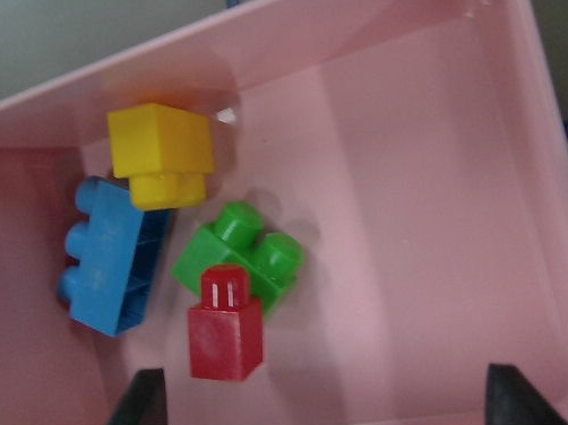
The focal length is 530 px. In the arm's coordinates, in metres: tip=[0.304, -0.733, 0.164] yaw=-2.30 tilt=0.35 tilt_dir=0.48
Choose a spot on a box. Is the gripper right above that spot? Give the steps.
Box: at (393, 138)
Going straight down, the gripper lands at: (394, 286)
Gap right in the image ≈ 0.002 m
Gap up in the image ≈ 0.088 m
Image right, in the arm's axes = (cos(yaw), sin(yaw)) = (cos(-2.30), sin(-2.30)) = (-0.666, -0.746)
Image up, in the arm's axes = (-sin(yaw), cos(yaw)) = (0.746, -0.666)
Move = gap right × image right + gap up × image up = 0.002 × (-0.666, -0.746) + 0.088 × (0.746, -0.666) = (0.064, -0.060) m
Target = tip + move = (0.304, -0.733) + (0.064, -0.060) = (0.368, -0.793) m
Distance to move = √(0.064² + (-0.060)²) = 0.088 m
Lined up (within 0.02 m)? 0.088 ≥ 0.02, so no
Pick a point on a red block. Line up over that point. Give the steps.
Red block: at (225, 323)
Going straight down, the gripper lands at: (394, 286)
Gap right in the image ≈ -0.079 m
Gap up in the image ≈ -0.011 m
Image right, in the arm's axes = (cos(yaw), sin(yaw)) = (cos(-2.30), sin(-2.30)) = (-0.666, -0.746)
Image up, in the arm's axes = (-sin(yaw), cos(yaw)) = (0.746, -0.666)
Move = gap right × image right + gap up × image up = -0.079 × (-0.666, -0.746) + (-0.011) × (0.746, -0.666) = (0.044, 0.066) m
Target = tip + move = (0.304, -0.733) + (0.044, 0.066) = (0.348, -0.667) m
Distance to move = √(0.044² + 0.066²) = 0.079 m
Lined up before the move (within 0.02 m)? 0.079 ≥ 0.02, so no
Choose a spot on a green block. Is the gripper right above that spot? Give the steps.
Green block: at (273, 261)
Going straight down, the gripper lands at: (394, 286)
Gap right in the image ≈ -0.064 m
Gap up in the image ≈ 0.018 m
Image right, in the arm's axes = (cos(yaw), sin(yaw)) = (cos(-2.30), sin(-2.30)) = (-0.666, -0.746)
Image up, in the arm's axes = (-sin(yaw), cos(yaw)) = (0.746, -0.666)
Move = gap right × image right + gap up × image up = -0.064 × (-0.666, -0.746) + 0.018 × (0.746, -0.666) = (0.056, 0.036) m
Target = tip + move = (0.304, -0.733) + (0.056, 0.036) = (0.360, -0.697) m
Distance to move = √(0.056² + 0.036²) = 0.067 m
Lined up (within 0.02 m)? 0.067 ≥ 0.02, so no
